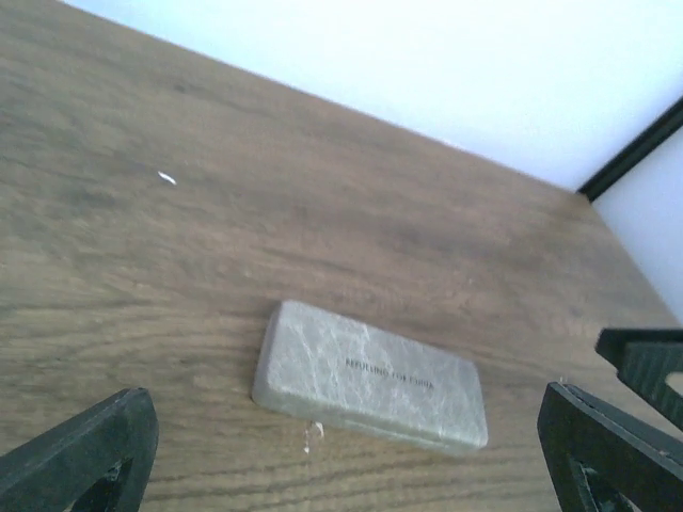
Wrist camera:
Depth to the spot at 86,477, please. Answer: It's roughly 7.1 centimetres from the lens.
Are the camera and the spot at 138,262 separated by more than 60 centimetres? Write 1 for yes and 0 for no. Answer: 0
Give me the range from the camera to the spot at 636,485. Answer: It's about 6.4 centimetres away.
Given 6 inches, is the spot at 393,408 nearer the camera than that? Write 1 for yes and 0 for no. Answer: 0
